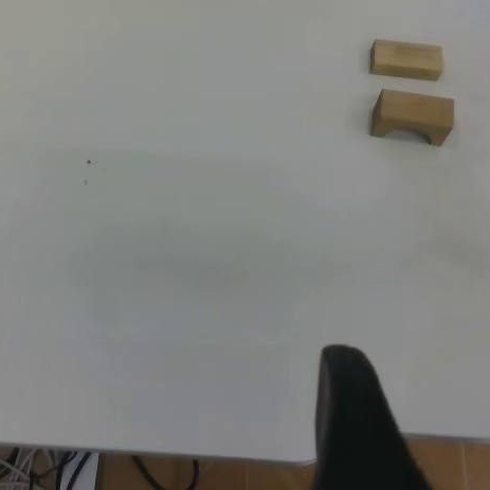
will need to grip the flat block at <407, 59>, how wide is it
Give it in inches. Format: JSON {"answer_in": 1.3}
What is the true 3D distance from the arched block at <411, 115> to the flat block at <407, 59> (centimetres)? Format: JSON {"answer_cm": 7.7}
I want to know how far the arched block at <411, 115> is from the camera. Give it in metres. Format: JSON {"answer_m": 0.547}
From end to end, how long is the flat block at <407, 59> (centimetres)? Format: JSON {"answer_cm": 6.4}
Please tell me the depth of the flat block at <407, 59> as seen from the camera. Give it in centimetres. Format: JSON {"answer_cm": 59.5}
